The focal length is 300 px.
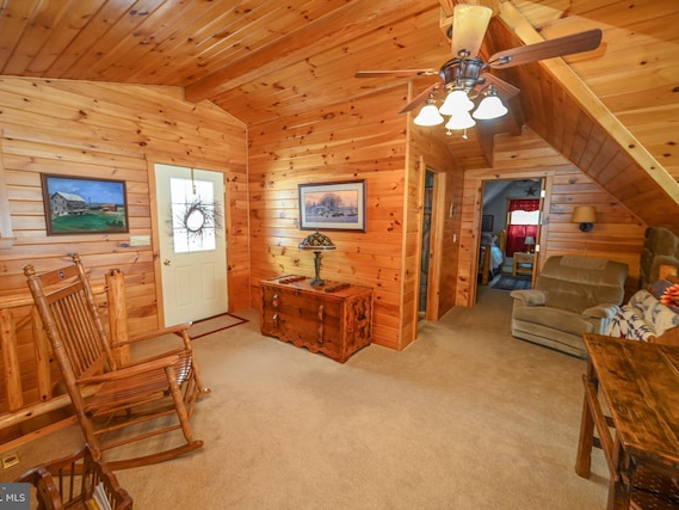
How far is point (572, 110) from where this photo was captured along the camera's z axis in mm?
2403

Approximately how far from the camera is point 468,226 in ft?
15.3

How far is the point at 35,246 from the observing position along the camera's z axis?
262cm

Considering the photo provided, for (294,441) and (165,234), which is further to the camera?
(165,234)

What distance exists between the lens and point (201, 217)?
12.5ft

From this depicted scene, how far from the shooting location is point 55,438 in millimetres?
1824

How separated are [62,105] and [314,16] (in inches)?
97.3

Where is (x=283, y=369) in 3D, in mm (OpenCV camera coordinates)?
(-513, 1036, 2704)

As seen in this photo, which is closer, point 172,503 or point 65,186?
point 172,503

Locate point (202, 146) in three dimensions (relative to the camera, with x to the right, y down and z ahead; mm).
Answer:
(-1736, -1367, 3731)

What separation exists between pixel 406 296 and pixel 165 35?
3011 mm

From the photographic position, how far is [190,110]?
357 cm

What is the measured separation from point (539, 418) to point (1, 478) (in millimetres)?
3247

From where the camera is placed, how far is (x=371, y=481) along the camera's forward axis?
159cm

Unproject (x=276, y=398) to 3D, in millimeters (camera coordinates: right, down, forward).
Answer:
(-487, 1092, 2279)

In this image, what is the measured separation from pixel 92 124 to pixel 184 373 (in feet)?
8.73

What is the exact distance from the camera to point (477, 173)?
451cm

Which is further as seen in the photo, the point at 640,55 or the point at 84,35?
the point at 84,35

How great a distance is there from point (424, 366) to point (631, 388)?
1765 mm

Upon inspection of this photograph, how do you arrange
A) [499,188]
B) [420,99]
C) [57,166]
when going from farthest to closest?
[499,188], [57,166], [420,99]

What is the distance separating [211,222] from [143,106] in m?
1.46

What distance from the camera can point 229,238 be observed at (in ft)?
13.6

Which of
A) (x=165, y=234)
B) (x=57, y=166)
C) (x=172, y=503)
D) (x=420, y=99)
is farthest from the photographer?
(x=165, y=234)
